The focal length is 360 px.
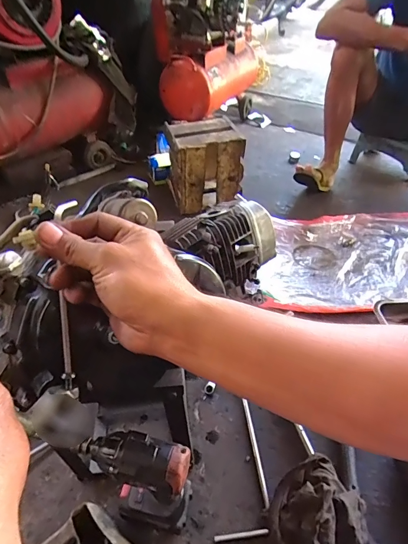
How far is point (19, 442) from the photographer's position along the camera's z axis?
0.641 feet

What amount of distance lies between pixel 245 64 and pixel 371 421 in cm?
205.2

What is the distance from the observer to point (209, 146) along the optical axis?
118.6 centimetres

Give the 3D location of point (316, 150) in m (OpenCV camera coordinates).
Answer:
(0.532, -0.571, 1.699)

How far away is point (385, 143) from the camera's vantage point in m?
1.409

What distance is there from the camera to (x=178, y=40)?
1.540m

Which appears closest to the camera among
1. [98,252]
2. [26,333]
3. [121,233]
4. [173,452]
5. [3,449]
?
[3,449]

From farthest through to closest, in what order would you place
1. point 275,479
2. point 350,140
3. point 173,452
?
point 350,140
point 275,479
point 173,452

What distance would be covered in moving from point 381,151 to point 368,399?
146.0 centimetres

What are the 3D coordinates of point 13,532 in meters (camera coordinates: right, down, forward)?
(-0.087, 0.119, 0.165)

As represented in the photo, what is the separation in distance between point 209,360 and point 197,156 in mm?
1004

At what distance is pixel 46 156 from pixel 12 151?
0.174 meters

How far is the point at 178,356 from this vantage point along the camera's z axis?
0.874 feet

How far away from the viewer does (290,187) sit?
1384 millimetres

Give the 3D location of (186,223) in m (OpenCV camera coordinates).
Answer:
(-0.027, -0.073, 0.552)

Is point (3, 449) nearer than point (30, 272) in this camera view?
Yes

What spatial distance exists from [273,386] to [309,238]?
976 mm

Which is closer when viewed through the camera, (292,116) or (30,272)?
(30,272)

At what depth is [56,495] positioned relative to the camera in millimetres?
661

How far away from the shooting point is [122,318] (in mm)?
260

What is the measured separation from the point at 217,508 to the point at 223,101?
198.1cm

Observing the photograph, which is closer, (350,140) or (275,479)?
(275,479)

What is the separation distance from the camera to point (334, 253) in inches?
44.33
